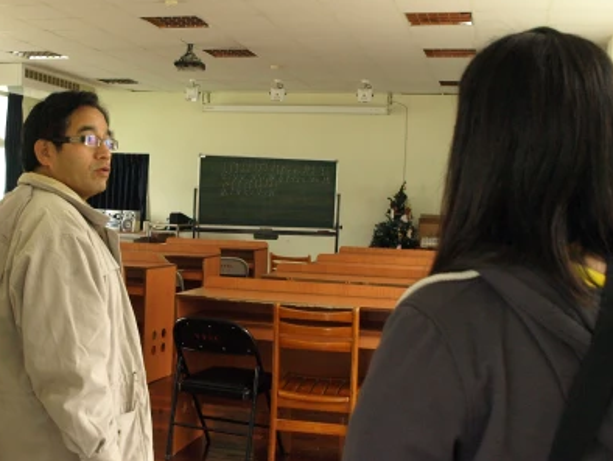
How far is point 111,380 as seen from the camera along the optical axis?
1.86 meters

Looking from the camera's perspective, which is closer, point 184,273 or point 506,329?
point 506,329

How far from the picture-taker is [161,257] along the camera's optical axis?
687cm

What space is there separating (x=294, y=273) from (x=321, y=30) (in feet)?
10.5

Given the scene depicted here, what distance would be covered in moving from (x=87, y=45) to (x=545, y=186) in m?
10.2

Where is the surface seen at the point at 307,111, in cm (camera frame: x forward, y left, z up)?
(1461, 0, 198)

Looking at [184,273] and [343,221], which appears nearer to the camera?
[184,273]

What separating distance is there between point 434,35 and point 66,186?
25.3ft

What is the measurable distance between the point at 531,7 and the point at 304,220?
23.4 ft

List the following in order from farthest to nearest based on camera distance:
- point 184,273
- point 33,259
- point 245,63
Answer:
point 245,63 → point 184,273 → point 33,259

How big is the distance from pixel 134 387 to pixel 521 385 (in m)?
1.22

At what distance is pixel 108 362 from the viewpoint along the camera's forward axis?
1.84 m

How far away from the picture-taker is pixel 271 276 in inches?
264

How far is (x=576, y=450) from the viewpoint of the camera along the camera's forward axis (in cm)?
86

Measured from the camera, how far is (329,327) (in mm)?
4244

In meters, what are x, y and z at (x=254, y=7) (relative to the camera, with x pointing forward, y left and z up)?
(8.08, 0.49, 2.06)

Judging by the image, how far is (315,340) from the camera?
169 inches

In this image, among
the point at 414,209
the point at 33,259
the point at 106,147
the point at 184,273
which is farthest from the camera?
the point at 414,209

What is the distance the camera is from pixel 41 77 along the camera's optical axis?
40.5 feet

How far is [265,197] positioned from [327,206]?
104 cm

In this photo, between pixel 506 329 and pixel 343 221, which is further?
pixel 343 221

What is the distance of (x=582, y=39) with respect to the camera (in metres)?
0.94

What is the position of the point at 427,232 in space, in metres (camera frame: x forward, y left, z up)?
(13.26, -1.79, -0.04)
